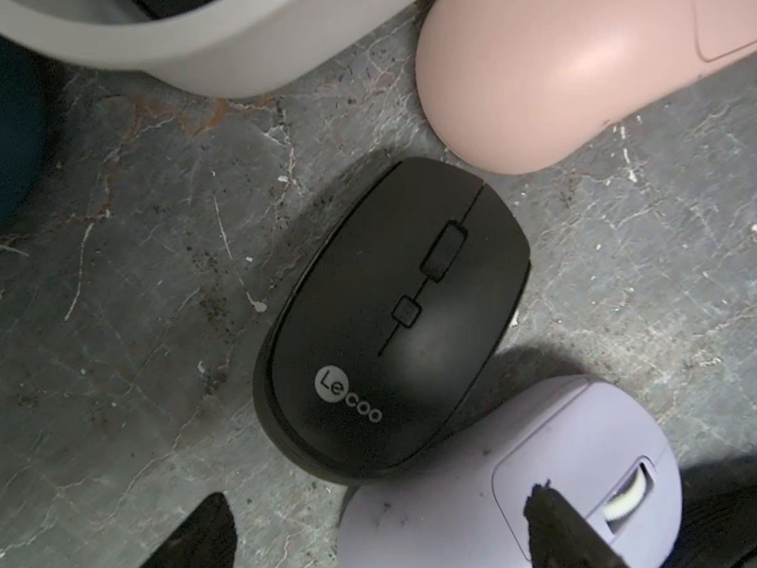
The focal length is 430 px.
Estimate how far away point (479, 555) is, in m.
0.11
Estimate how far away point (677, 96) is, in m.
0.14
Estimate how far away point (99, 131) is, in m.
0.14
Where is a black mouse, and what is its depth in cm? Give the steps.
Location: (384, 337)
Endpoints: (303, 468), (480, 179)
Span in the image = sqrt((480 - 303)**2 + (468 - 179)**2) = 339 px
True span ~ 9.4 cm
Depth = focal length * true span / span in the image = 430 * 9.4 / 339 = 11.9 cm
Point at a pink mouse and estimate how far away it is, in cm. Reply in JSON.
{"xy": [592, 12], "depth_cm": 10.3}
